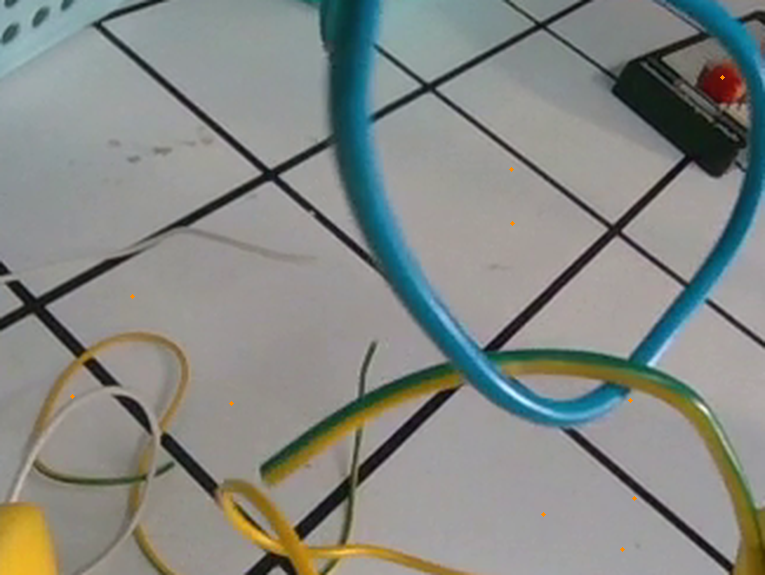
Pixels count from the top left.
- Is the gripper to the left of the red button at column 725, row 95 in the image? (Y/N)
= Y.
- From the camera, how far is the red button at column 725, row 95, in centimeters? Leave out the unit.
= 43.9
